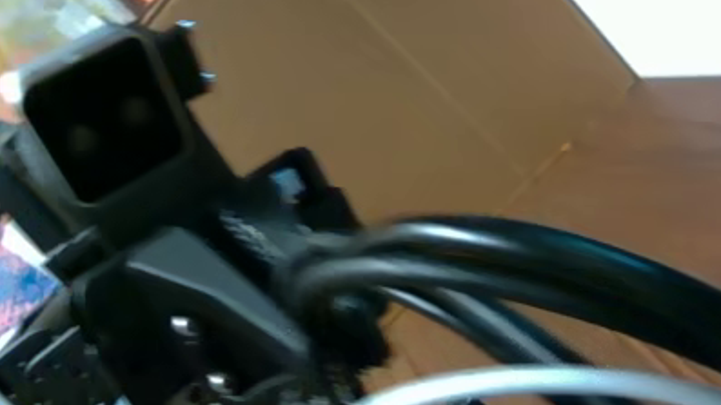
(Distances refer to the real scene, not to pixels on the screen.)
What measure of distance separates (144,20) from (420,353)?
615 mm

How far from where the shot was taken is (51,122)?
0.504 feet

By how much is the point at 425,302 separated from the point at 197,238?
0.083 m

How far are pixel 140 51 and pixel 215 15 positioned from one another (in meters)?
0.728

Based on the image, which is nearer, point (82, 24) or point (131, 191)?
point (131, 191)

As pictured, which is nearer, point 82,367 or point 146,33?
point 146,33

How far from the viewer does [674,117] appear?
825mm

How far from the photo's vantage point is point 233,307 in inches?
5.44

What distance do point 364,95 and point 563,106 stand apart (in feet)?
1.005

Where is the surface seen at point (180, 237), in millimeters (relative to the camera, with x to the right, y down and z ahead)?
(-53, 10, 168)

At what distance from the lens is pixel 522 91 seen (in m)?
0.943

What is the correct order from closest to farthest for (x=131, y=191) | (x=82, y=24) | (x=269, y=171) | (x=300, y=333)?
(x=300, y=333)
(x=131, y=191)
(x=269, y=171)
(x=82, y=24)

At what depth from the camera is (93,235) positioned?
0.179 metres

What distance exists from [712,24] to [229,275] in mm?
781

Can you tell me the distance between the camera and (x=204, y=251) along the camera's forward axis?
16.0cm

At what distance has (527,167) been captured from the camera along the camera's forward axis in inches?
38.18

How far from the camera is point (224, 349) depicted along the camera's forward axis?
0.540 feet

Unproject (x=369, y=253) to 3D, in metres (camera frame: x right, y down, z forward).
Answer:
(0.001, 0.010, 0.114)

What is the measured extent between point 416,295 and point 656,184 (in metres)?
0.723

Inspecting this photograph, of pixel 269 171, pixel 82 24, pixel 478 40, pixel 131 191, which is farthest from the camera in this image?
pixel 478 40

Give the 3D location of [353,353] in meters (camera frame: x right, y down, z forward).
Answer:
(-0.002, 0.033, 0.128)

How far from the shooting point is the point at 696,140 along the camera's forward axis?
2.483 feet

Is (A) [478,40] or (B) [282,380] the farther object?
(A) [478,40]
